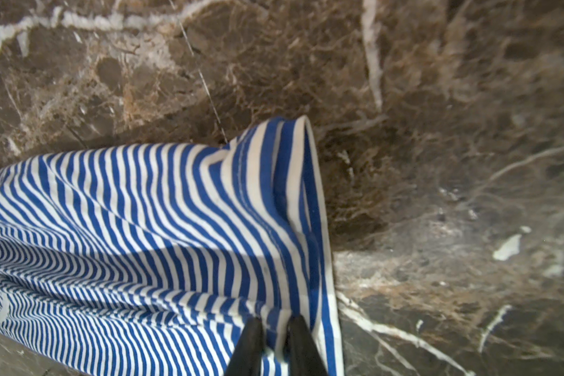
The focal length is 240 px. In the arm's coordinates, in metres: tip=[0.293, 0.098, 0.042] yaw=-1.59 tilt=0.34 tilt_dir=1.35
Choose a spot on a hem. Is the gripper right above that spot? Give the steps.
Hem: pixel (311, 240)
Spot straight below the gripper: (276, 329)
Gap right in the image ~ 0.008 m
Gap up in the image ~ 0.024 m
Image right, in the arm's axes = (cos(yaw), sin(yaw)) = (cos(-1.59), sin(-1.59)) = (-0.019, -1.000)
Image up, in the arm's axes = (-sin(yaw), cos(yaw)) = (1.000, -0.019)
Move = gap right * image right + gap up * image up = 0.008 * (-0.019, -1.000) + 0.024 * (1.000, -0.019) = (0.024, -0.008) m
Target = tip + move = (0.293, 0.098) + (0.024, -0.008) = (0.317, 0.090) m
Length of the move = sqrt(0.024**2 + (-0.008)**2) = 0.025 m
Lined up (within 0.02 m)? 0.025 >= 0.02, so no
